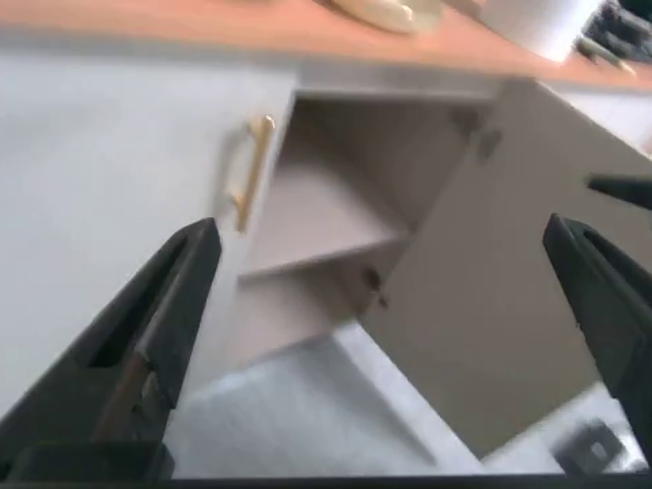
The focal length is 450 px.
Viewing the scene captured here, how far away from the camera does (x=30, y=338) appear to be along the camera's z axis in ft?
1.481

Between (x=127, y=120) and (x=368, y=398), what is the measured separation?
844 millimetres

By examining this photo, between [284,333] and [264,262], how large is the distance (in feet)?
0.940

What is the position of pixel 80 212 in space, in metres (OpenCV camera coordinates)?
(-0.203, -0.026, 0.376)

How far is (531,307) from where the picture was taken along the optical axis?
2.252 ft

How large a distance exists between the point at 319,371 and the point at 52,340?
0.627m

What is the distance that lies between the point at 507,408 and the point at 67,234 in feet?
2.425

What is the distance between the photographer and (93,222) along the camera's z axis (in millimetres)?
391

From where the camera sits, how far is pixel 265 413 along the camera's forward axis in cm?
90.2

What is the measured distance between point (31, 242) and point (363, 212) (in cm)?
56.1

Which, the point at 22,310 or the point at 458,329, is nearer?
the point at 22,310

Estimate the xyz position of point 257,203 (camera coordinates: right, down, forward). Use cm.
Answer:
(-7.7, -4.7, 50.7)

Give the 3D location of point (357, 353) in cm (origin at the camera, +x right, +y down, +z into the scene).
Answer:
(7.9, 26.7, 107.2)

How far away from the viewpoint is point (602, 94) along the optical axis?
752mm

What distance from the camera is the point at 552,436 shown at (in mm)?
1092

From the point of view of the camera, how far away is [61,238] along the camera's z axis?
0.385 m

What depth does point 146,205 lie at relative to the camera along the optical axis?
413 mm

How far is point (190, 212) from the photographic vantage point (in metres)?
0.453

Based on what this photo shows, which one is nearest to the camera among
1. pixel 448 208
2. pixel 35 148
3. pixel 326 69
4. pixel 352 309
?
pixel 35 148

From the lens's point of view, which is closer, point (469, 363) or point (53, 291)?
point (53, 291)

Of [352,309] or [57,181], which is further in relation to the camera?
[352,309]

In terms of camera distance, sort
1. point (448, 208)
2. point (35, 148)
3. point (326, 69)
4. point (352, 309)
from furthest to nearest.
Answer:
point (352, 309) → point (448, 208) → point (326, 69) → point (35, 148)
